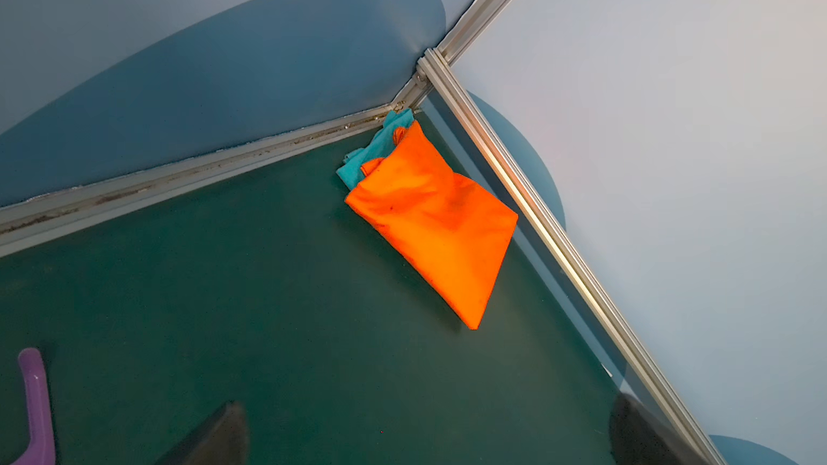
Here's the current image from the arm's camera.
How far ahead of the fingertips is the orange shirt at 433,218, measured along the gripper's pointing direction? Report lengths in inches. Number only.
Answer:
12.9
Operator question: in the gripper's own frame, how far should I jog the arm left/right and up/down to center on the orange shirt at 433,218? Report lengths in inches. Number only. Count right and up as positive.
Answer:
(0.3, -5.8)
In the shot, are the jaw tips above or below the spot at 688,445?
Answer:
above
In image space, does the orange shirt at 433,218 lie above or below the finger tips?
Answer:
above
